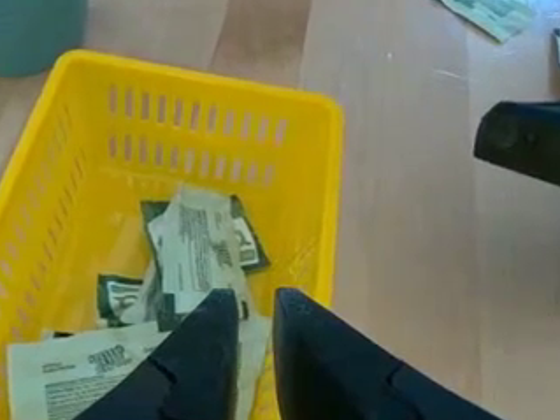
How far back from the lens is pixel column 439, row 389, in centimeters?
7.0 centimeters
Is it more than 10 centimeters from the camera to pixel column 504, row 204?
yes
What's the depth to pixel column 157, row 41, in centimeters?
30.5 centimeters
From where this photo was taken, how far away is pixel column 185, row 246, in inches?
8.8 inches
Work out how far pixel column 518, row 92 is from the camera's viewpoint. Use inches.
13.3 inches
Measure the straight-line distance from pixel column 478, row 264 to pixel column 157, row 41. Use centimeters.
19.6 centimeters
